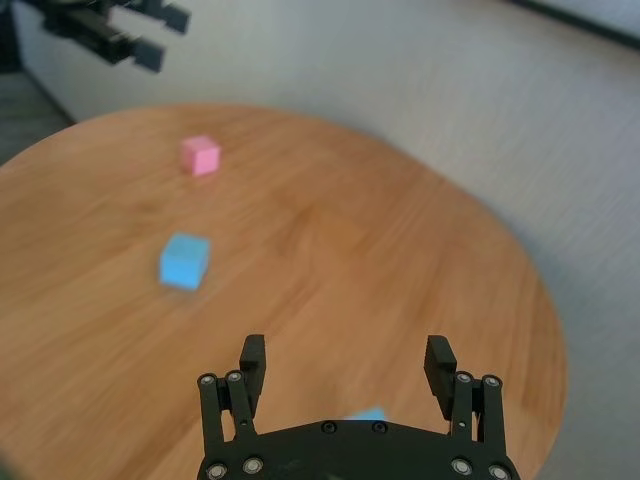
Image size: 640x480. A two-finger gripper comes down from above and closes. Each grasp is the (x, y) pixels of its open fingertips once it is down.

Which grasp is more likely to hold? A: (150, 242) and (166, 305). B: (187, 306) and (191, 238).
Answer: B

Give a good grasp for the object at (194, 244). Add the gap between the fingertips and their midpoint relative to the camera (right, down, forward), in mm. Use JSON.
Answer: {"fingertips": [[153, 263], [215, 276]], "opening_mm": 52, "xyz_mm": [-114, 23, 332]}

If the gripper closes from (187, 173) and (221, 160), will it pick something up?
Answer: Yes

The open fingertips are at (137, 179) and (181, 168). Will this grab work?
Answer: No

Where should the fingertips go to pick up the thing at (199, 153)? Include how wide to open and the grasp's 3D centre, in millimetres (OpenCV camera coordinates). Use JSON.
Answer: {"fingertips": [[179, 146], [219, 178]], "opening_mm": 75, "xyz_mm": [-141, -94, 461]}

